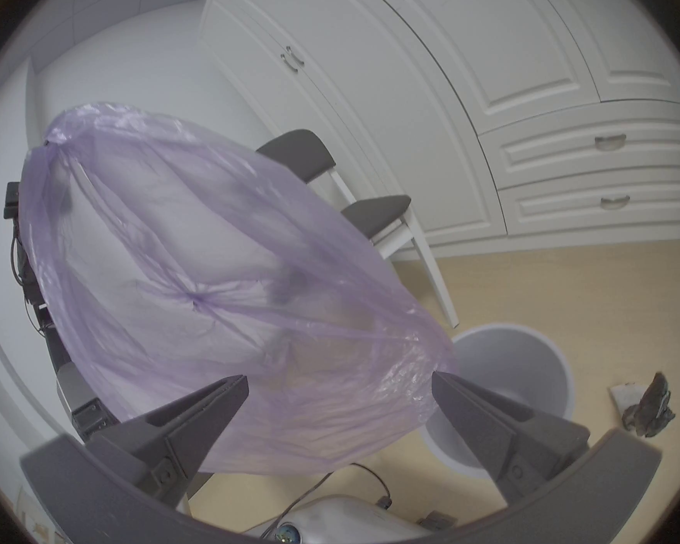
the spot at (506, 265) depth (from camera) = 609 mm
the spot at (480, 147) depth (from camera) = 474 mm
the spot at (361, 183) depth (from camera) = 851 mm
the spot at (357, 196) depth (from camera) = 919 mm
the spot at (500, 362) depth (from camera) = 294 mm
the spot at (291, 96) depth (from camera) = 681 mm
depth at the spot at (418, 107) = 497 mm
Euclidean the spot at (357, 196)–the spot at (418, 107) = 478 mm
